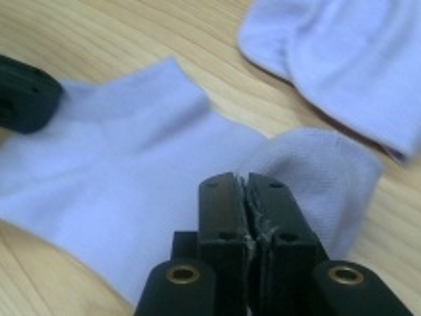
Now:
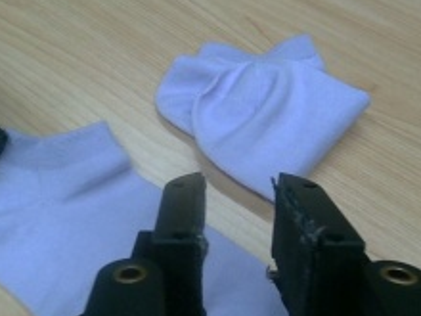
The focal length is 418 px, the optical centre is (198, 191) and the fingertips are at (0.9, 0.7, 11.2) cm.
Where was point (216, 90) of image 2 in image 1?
[316, 22]
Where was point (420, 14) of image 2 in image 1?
out of view
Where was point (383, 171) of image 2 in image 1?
out of view
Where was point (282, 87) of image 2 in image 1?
[407, 8]
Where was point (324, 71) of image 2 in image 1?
out of view
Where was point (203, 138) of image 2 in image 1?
[303, 80]
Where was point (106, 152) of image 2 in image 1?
[178, 91]
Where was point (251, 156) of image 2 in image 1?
[369, 97]
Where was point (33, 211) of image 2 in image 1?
[98, 169]
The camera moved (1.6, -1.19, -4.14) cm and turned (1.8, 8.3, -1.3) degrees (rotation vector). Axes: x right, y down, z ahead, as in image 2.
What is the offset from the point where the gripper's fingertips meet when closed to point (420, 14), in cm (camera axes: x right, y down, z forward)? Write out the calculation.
Match in image 1: out of view, so can't triangulate
Estimated depth ≈ 28.9 cm
Right of the camera ≈ 15.5 cm
Down from the camera ≈ -12.4 cm
From the fingertips = (right, down, depth) - fingertips = (15.5, -12.4, 28.9) - (0.9, 0.7, 11.2) = (14.6, -13.1, 17.7) cm
Between the fingers? no
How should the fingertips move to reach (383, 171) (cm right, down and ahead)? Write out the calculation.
Match in image 1: out of view, so can't triangulate
Estimated depth ≈ 22.2 cm
Right of the camera = (x - centre x) · depth / focal length = (383 - 198) · 22.2 / 418 = 9.8 cm
Down from the camera = (y - centre y) · depth / focal length = (171 - 191) · 22.2 / 418 = -1.1 cm
From the fingertips = (right, down, depth) - fingertips = (9.8, -1.1, 22.2) - (0.9, 0.7, 11.2) = (8.9, -1.8, 11.0) cm
Between the fingers? no
